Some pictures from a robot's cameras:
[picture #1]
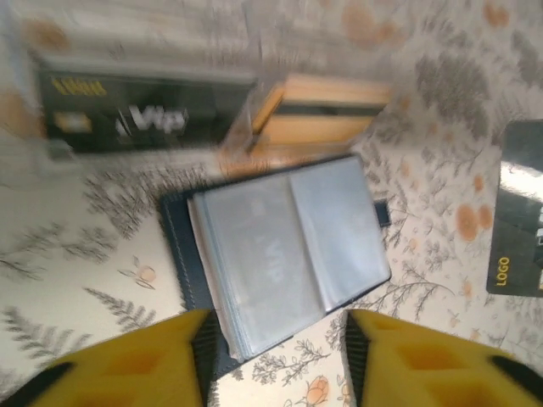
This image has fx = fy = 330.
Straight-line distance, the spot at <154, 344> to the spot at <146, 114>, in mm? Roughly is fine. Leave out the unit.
108

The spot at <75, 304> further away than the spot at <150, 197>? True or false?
false

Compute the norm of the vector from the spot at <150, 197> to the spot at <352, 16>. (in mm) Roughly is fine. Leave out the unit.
234

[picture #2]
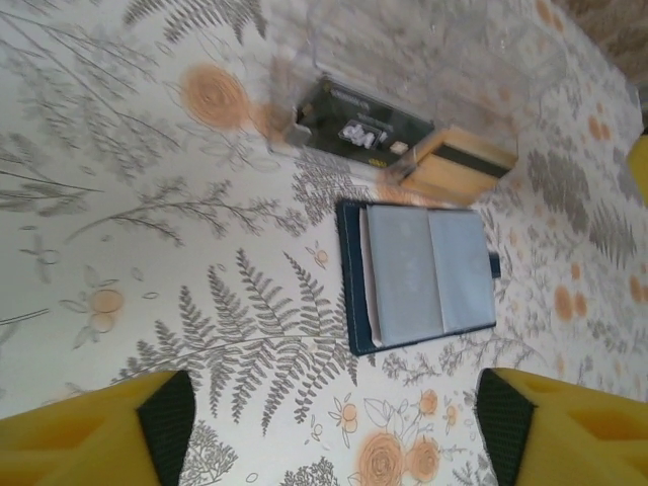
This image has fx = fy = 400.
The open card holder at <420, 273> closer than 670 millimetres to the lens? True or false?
true

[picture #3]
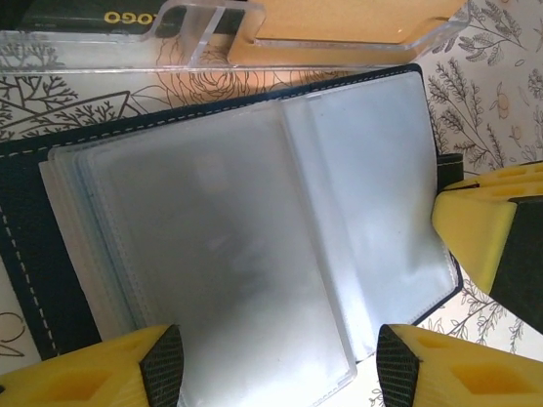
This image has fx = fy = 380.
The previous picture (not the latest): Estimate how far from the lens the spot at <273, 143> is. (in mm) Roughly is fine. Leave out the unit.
250

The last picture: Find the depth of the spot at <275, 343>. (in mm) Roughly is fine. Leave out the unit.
113

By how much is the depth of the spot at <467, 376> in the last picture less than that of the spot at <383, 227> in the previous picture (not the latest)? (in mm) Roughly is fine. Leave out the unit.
206

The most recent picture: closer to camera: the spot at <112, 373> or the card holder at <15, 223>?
spot at <112, 373>

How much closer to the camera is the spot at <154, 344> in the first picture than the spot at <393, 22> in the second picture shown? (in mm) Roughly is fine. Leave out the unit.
272

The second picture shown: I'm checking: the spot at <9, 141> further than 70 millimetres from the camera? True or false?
true

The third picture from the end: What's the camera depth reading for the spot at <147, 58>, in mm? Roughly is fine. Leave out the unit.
183

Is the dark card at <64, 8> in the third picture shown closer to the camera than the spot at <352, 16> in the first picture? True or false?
true

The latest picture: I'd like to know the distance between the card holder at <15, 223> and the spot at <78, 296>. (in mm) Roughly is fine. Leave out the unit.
23

